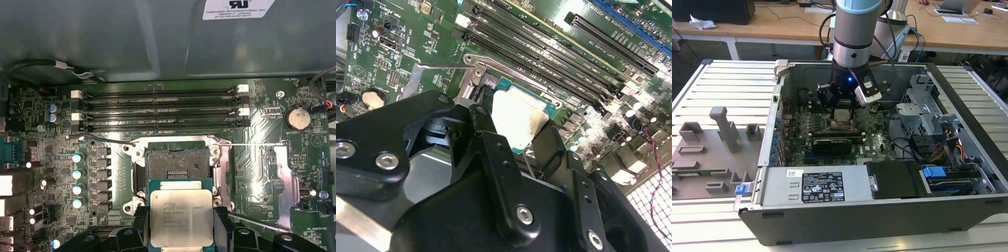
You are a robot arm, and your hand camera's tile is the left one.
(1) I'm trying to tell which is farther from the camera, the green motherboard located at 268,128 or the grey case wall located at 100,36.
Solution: The green motherboard.
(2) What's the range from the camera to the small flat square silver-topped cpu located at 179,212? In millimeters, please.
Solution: 152 mm.
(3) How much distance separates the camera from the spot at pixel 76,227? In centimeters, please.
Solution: 20.6 cm.
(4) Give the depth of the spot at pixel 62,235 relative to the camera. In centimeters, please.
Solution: 20.5 cm.
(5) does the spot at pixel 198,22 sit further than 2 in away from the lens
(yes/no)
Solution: Yes.
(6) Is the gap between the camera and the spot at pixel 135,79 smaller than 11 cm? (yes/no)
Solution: No.
